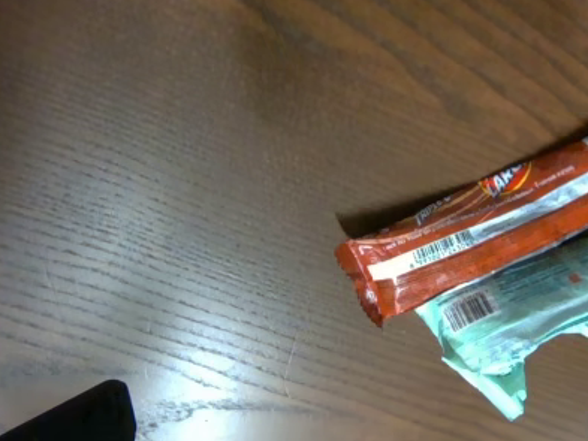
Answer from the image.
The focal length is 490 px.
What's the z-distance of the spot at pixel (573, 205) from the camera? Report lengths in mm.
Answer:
228
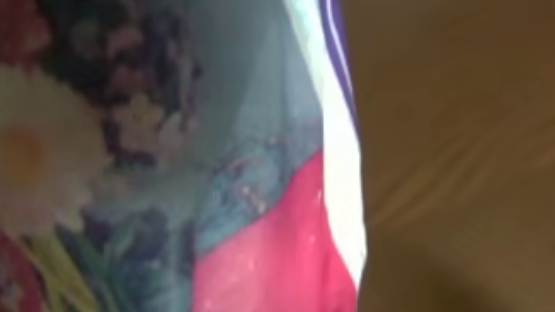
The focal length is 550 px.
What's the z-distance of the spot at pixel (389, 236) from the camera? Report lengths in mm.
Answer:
547
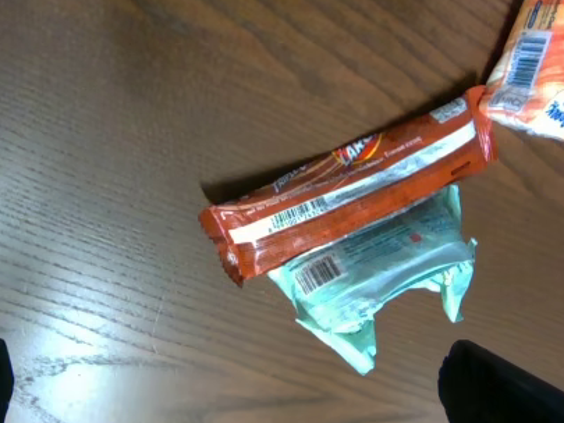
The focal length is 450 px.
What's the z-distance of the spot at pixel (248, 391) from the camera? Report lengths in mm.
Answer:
301
